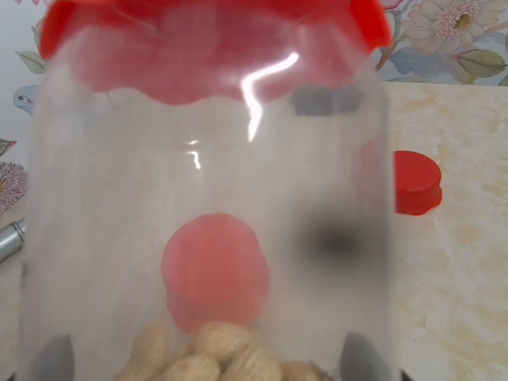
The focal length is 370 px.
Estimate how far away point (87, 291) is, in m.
0.055
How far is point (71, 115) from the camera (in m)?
0.068
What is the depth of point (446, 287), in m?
0.324
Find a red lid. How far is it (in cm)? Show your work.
Pixel: (417, 173)
Endpoints: (416, 153), (419, 214)
Size in the image = √((419 − 416)² + (214 − 153)²) = 61 px
True size ≈ 6.5 cm
Distance = focal length × true size / size in the image = 370 × 6.5 / 61 = 39.4 cm
